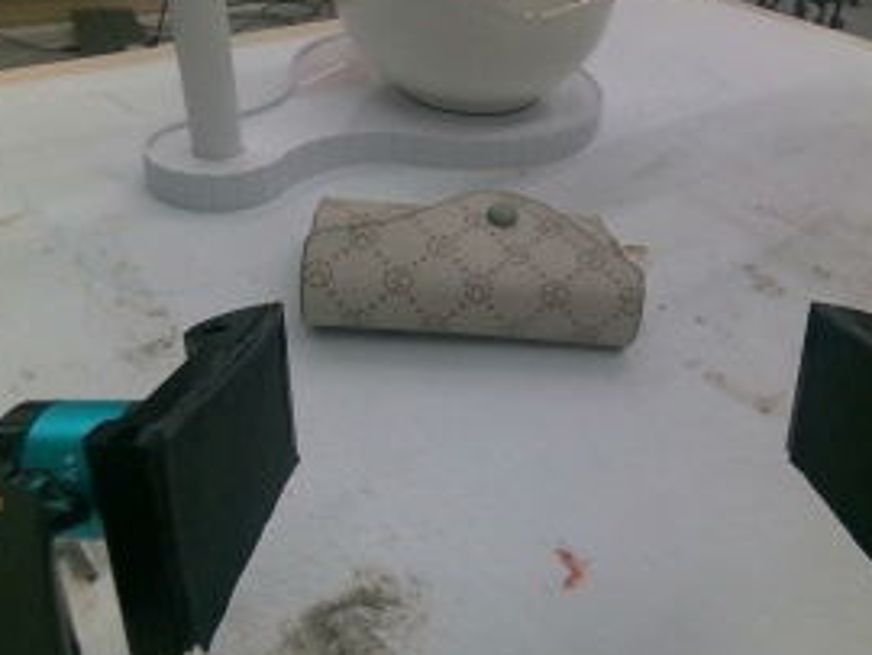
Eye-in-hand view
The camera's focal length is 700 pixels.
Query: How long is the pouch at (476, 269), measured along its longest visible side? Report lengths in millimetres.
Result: Maybe 107 mm.
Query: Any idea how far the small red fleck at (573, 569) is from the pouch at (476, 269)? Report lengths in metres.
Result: It's about 0.095 m.
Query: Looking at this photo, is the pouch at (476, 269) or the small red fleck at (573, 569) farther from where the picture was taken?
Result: The pouch, it's more distant.
